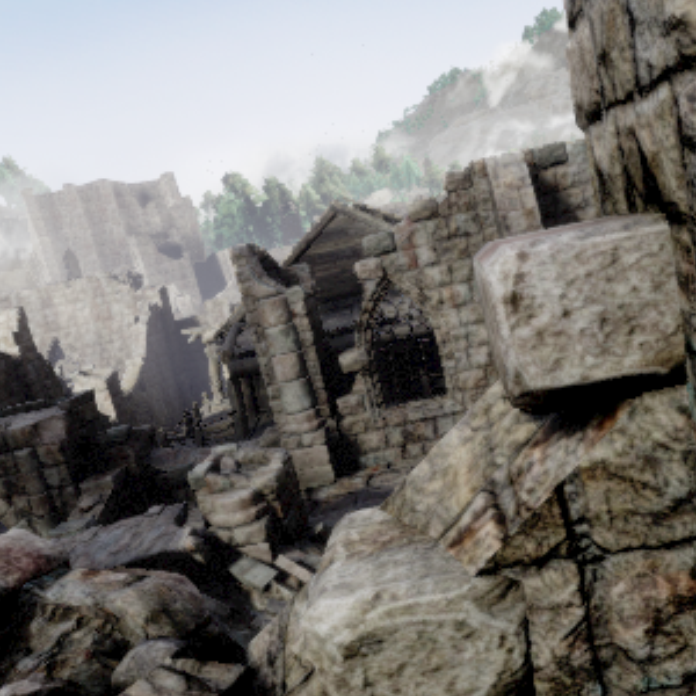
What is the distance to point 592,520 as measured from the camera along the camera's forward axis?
2018mm

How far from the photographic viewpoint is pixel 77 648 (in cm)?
278

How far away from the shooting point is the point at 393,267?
16.2 meters

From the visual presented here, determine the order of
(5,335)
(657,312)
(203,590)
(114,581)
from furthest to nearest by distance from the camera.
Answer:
(5,335)
(203,590)
(114,581)
(657,312)

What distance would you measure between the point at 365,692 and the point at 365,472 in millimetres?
14604

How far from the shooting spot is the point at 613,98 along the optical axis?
2176 mm

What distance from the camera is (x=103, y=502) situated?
53.5 feet

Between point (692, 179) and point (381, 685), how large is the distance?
1628 millimetres

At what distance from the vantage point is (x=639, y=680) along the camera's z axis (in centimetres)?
208

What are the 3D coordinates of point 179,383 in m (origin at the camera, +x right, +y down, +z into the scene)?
(-9.06, 2.16, 41.83)

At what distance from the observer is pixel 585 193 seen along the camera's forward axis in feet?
50.5

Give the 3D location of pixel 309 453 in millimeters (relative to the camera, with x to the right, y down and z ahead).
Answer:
(-777, 2378, 16315)

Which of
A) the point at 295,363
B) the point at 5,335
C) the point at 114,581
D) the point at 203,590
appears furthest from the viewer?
the point at 5,335

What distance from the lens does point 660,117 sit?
175cm

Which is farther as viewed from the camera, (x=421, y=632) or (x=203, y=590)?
(x=203, y=590)

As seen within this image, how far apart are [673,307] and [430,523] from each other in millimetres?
1110

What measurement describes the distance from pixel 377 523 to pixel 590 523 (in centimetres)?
90

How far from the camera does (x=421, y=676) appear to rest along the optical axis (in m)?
2.14

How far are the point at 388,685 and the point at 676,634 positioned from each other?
866 millimetres

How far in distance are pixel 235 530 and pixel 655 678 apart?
390 inches

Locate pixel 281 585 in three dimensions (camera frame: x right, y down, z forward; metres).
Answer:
(-0.95, 3.57, 10.93)

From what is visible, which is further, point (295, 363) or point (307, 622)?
point (295, 363)

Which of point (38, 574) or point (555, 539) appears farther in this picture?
point (38, 574)
